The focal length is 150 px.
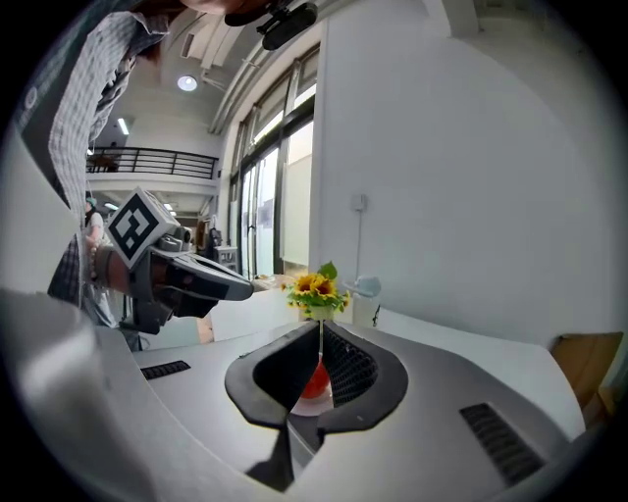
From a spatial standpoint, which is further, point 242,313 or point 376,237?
point 376,237

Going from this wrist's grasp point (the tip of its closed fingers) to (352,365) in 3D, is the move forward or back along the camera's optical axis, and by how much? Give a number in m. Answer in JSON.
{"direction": "back", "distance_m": 0.039}

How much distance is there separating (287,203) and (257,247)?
40.40 inches

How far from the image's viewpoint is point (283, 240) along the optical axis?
189.7 centimetres

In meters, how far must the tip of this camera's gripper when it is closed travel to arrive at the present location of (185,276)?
0.139

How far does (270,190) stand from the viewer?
2.088 meters

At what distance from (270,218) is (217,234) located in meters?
2.052

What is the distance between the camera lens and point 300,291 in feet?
1.403

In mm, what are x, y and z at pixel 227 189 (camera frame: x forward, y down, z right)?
(3623, -1699, -2609)

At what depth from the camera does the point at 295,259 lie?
1723mm

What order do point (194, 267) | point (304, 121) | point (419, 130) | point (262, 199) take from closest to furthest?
point (194, 267)
point (419, 130)
point (304, 121)
point (262, 199)

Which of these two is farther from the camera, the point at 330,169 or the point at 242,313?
the point at 330,169

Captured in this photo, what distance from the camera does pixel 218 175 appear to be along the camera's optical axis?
11.759ft

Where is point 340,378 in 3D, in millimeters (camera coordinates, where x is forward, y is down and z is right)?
(75, 81, 13)

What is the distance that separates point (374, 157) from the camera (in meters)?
0.684

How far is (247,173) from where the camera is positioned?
9.389 feet

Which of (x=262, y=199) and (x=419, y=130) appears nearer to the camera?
(x=419, y=130)

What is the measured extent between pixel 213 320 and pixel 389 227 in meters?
0.819

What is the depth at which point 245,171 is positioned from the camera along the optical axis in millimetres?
2894

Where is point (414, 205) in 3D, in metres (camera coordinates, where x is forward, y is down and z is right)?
(0.572, -0.195, 0.415)

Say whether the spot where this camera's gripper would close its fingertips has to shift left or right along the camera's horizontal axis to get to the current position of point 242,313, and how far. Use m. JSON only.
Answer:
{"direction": "left", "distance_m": 0.288}

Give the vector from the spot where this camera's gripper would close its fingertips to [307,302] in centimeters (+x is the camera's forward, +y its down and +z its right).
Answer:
(31.2, 10.1, -2.8)

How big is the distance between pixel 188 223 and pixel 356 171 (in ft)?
16.453

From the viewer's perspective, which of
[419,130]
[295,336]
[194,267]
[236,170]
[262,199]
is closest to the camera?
[295,336]

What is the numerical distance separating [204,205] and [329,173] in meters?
4.751

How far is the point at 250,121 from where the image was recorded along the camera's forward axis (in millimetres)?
2957

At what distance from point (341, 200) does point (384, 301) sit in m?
0.599
